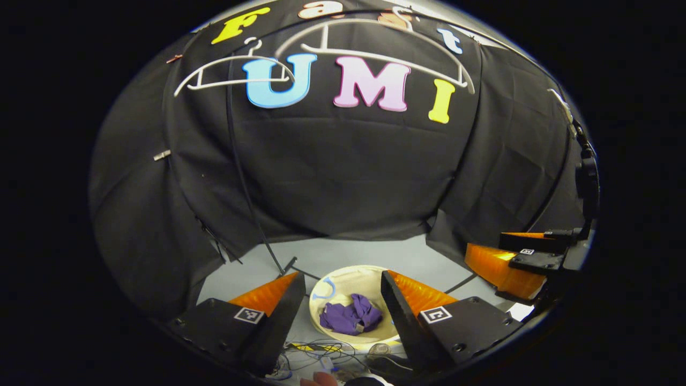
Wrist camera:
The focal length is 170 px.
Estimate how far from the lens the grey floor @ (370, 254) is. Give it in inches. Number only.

45.5

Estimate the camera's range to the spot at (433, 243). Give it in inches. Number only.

48.5

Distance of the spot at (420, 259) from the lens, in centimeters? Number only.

116.6

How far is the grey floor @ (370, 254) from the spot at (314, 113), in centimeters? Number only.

106.9

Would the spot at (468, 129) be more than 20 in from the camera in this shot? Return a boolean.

true

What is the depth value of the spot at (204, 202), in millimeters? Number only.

755

